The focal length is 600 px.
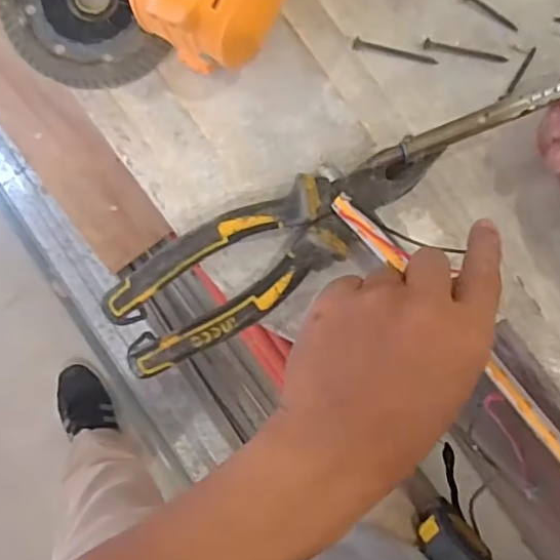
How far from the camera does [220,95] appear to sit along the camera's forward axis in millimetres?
335

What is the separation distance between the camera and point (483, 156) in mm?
340

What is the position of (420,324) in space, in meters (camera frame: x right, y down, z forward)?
(0.058, 0.018, 0.250)

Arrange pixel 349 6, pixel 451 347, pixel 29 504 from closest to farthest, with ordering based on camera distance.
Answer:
pixel 451 347 < pixel 349 6 < pixel 29 504

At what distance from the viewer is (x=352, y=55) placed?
333mm

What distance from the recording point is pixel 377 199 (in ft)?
1.041

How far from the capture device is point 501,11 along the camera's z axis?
0.335 m

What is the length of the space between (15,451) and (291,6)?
1.393 m

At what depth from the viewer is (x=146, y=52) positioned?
0.329 metres

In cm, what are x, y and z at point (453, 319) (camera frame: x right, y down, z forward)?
(7.2, 1.6, 25.0)

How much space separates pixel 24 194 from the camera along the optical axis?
39.72 inches

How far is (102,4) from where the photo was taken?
0.325m

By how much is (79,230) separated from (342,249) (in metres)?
0.811

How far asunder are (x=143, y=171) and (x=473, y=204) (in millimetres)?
188

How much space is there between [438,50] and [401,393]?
19.9 centimetres

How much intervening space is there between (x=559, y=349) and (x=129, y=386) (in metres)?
0.871

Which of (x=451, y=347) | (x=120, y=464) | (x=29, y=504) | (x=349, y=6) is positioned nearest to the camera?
(x=451, y=347)

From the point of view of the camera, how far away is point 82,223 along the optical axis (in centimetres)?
102.6

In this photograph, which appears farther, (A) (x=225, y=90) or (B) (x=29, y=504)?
(B) (x=29, y=504)

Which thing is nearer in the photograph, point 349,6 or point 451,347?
point 451,347

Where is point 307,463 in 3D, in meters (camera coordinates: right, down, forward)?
(0.011, 0.075, 0.253)

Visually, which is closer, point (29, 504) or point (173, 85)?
point (173, 85)

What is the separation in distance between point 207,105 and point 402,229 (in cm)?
13.1
